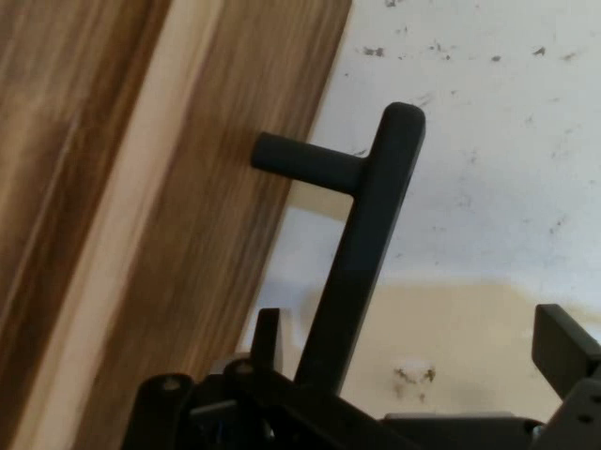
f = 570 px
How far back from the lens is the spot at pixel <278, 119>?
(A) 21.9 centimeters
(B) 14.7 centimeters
(A)
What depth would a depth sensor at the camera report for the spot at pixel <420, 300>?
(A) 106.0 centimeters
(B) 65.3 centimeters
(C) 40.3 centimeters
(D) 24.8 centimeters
(D)
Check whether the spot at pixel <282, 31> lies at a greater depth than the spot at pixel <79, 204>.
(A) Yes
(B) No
(A)
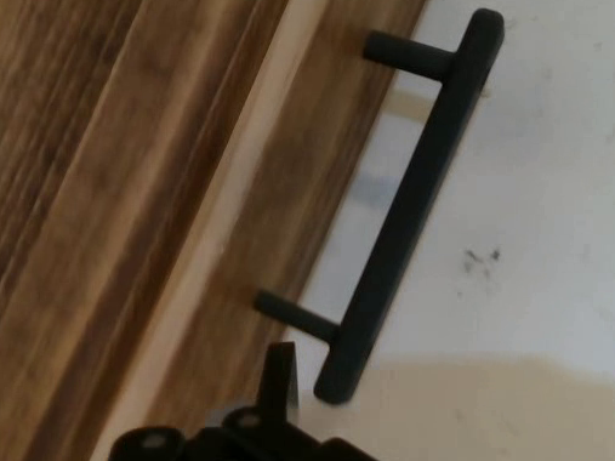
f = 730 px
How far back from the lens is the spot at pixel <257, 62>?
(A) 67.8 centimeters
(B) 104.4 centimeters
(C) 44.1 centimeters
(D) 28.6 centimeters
(D)
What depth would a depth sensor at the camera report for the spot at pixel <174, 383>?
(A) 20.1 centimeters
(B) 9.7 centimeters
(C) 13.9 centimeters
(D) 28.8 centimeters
(D)
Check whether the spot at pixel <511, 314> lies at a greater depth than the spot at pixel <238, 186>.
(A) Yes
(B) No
(A)
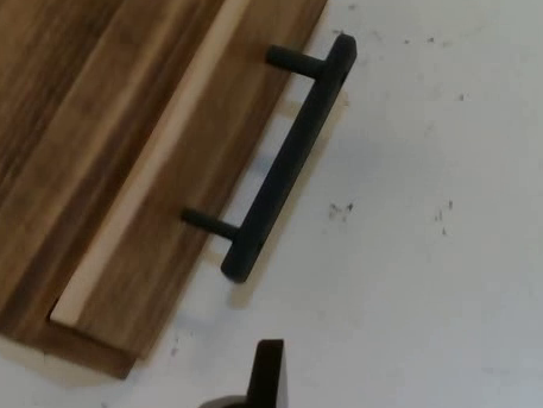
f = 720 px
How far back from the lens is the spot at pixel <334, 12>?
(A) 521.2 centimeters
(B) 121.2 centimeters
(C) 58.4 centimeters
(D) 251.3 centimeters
(C)
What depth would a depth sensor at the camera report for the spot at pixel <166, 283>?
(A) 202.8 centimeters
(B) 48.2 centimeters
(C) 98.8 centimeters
(B)
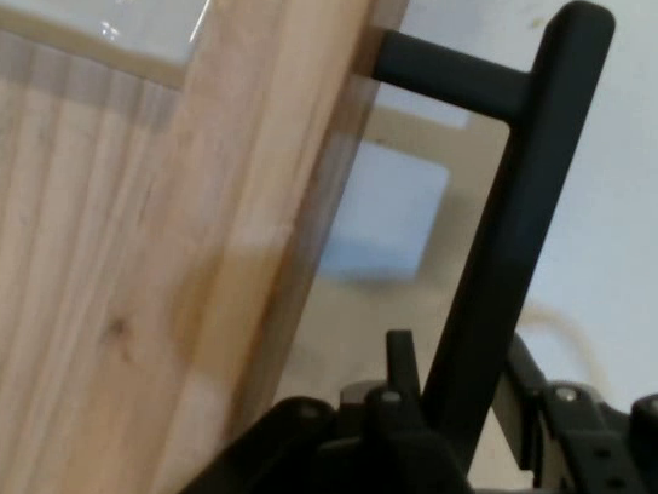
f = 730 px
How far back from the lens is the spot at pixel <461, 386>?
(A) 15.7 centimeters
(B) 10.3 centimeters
(A)
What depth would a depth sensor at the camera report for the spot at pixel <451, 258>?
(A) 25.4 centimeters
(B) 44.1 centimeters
(A)
